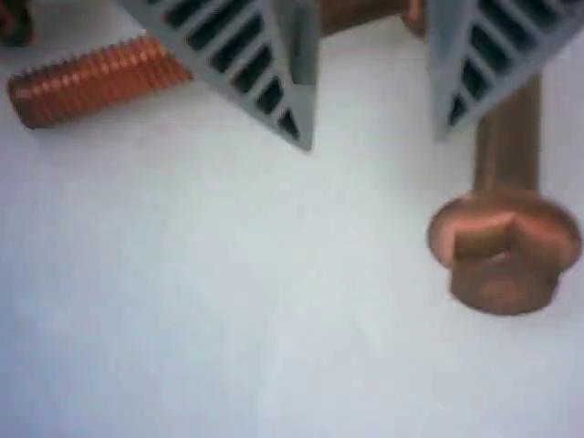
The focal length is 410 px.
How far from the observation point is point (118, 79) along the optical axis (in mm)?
126

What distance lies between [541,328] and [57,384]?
0.22 meters

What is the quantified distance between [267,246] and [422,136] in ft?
0.24

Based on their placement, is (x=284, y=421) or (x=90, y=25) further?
(x=284, y=421)

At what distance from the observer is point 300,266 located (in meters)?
0.17

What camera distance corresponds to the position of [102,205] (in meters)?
0.16

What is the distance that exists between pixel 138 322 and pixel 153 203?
0.06 m

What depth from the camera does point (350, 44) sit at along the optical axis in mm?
135

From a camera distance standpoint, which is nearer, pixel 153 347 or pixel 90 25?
pixel 90 25

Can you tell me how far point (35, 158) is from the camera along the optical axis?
0.491ft

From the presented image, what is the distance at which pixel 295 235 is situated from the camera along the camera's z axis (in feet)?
0.54

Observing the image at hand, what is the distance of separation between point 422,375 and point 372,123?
0.12m

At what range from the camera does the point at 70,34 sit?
0.437ft

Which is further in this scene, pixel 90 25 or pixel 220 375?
pixel 220 375

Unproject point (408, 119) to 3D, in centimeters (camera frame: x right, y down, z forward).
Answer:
(4.1, -3.5, 14.6)

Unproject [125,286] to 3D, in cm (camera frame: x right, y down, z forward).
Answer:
(-7.0, 2.9, 17.5)

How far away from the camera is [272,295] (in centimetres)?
17.7
